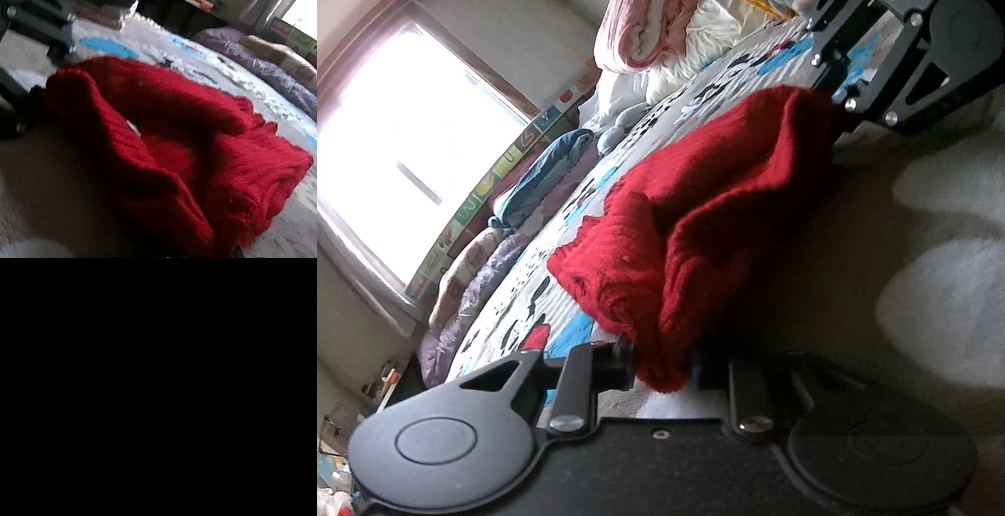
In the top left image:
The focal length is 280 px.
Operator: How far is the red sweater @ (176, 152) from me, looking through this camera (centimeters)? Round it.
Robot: 19 centimeters
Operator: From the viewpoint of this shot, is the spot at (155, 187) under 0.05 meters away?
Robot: no
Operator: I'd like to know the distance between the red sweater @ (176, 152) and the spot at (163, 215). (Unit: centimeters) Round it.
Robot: 8 centimeters
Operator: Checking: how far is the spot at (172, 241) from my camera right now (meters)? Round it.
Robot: 0.11 meters
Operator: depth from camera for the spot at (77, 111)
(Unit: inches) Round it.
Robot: 6 inches
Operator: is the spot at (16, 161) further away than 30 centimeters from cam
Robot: no
